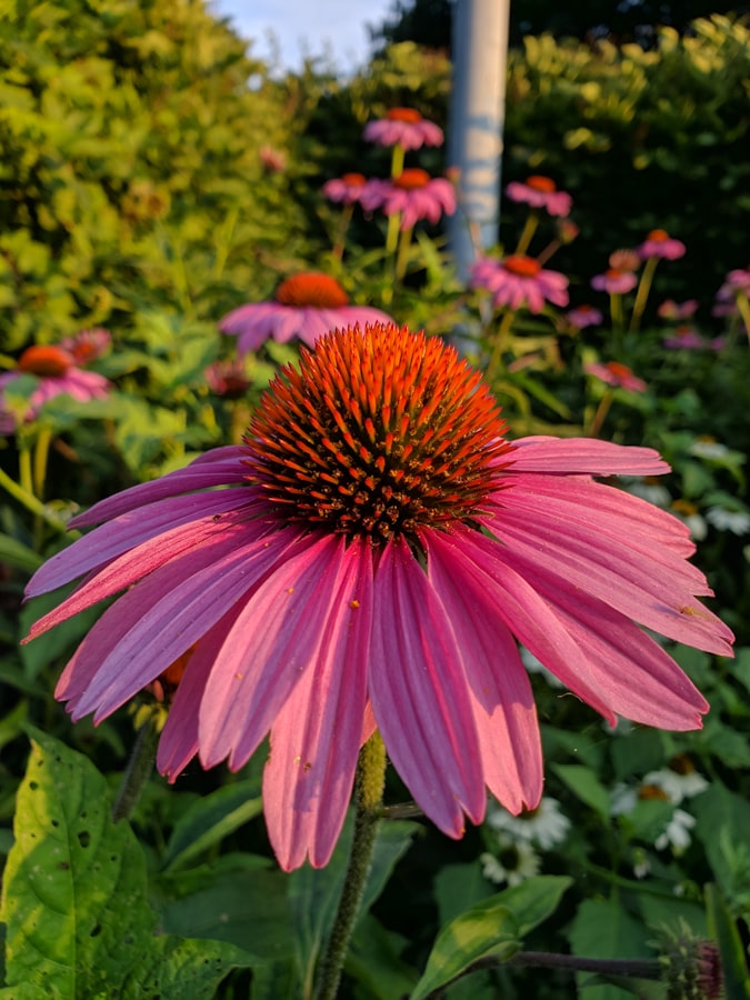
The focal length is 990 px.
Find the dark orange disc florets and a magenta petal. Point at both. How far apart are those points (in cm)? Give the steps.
Dark orange disc florets: at (377, 435), depth ≈ 15.5 cm
Magenta petal: at (321, 728), depth ≈ 12.1 cm
Difference in the image plane ≈ 3.9 cm
Depth difference = 15.5 - 12.1 = 3.4 cm
Total distance = √(difference in the image plane² + depth difference²) = √(3.9² + 3.4²) = 5.2 cm
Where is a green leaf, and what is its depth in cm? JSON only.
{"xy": [212, 821], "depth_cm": 19.9}
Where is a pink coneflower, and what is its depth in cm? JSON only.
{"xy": [382, 591], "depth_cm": 13.4}
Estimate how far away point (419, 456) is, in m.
0.152
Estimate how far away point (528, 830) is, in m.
0.242
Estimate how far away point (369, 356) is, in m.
0.160
